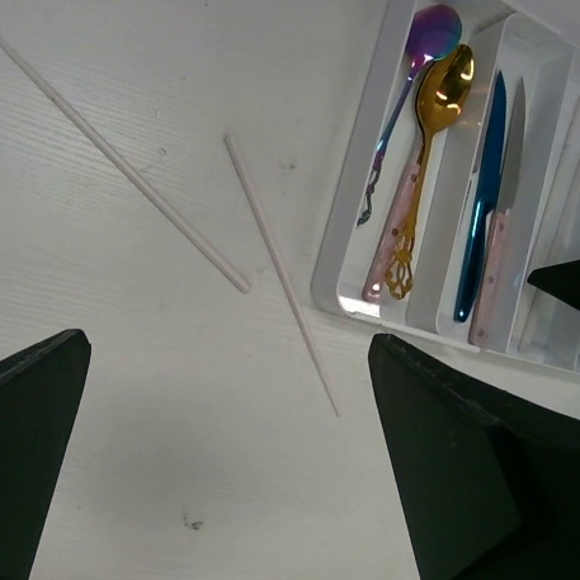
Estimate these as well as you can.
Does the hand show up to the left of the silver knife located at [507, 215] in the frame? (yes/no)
yes

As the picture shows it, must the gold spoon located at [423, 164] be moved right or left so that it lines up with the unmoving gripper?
left

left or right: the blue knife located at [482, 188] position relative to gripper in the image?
right

